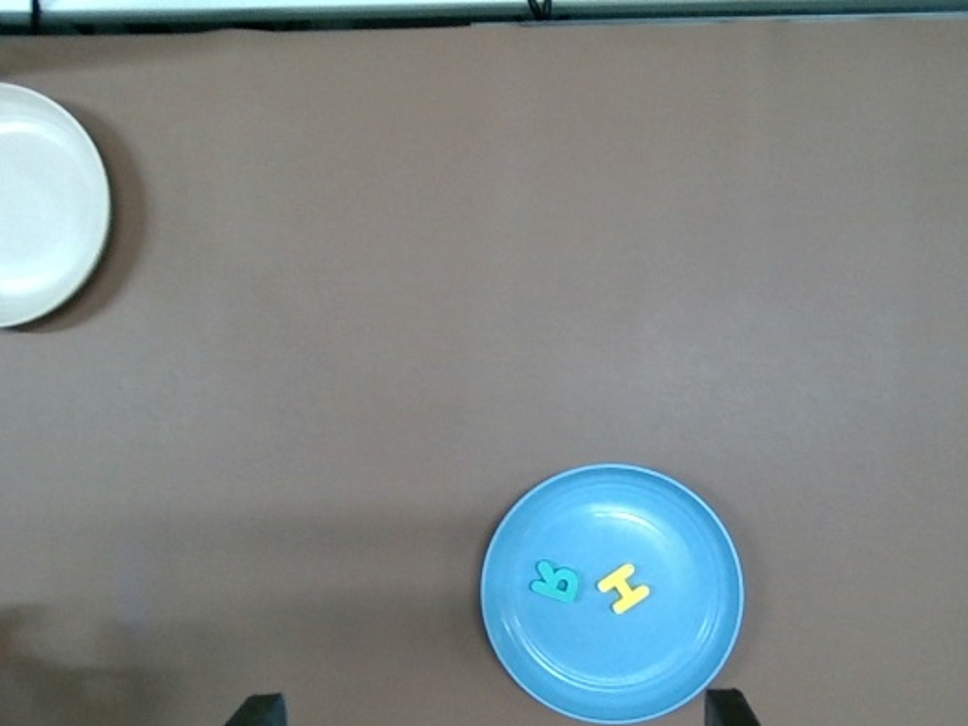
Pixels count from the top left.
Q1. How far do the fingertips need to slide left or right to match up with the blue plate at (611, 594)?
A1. right by 6.6 centimeters

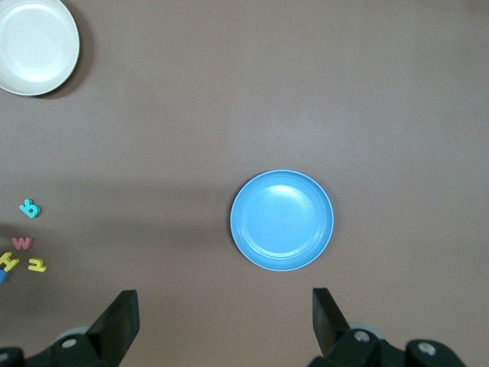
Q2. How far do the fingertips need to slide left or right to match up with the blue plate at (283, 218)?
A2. right by 8.7 centimeters

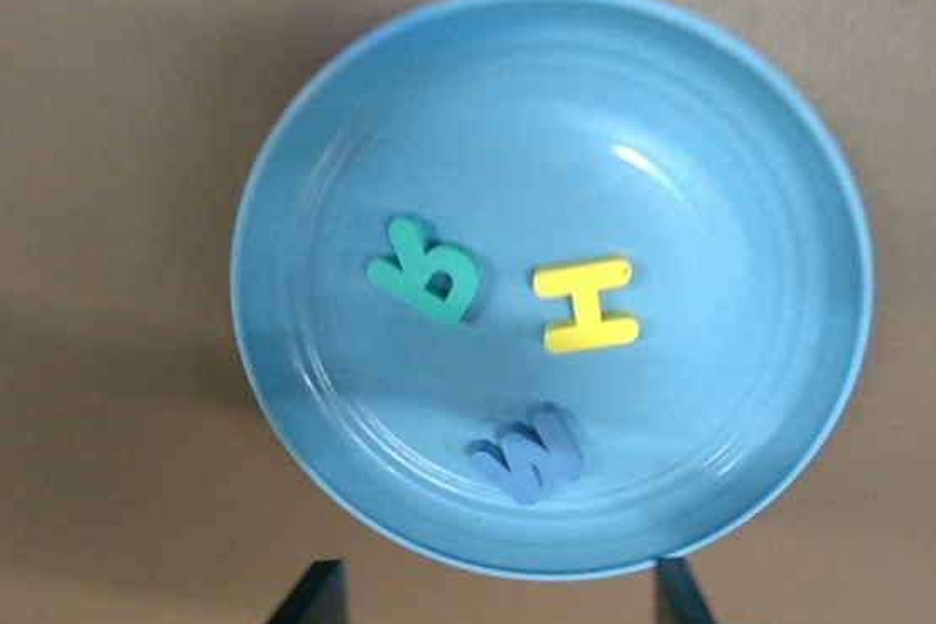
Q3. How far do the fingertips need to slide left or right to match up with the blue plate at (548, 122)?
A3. right by 1.3 centimeters

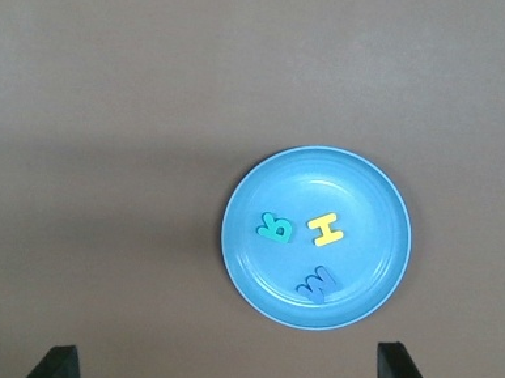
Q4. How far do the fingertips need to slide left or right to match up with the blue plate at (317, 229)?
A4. right by 7.3 centimeters

